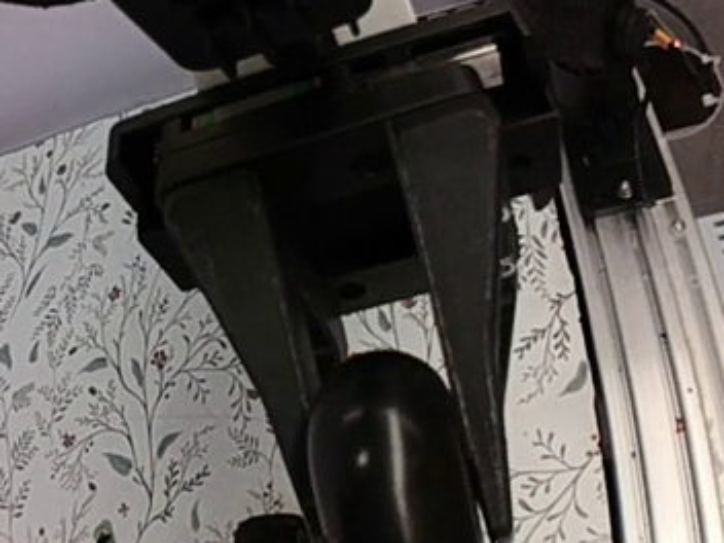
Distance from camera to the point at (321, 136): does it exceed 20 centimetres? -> No
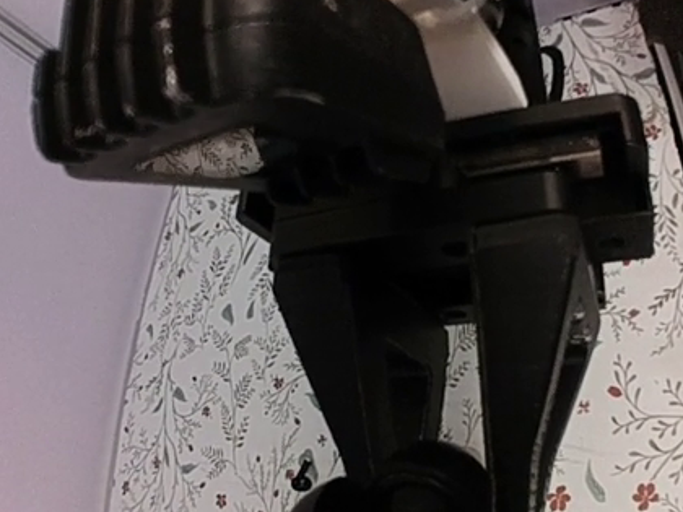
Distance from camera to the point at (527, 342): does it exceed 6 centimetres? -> Yes
